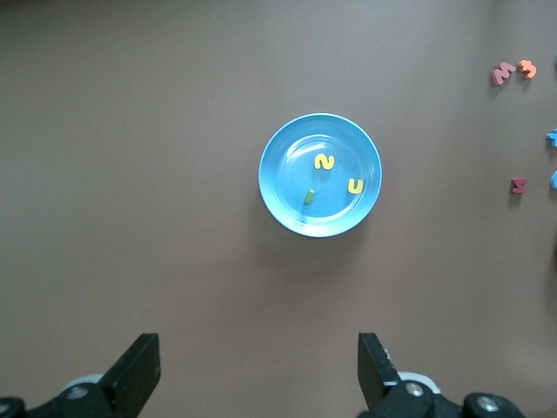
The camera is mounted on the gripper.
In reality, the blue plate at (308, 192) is 8 in wide.
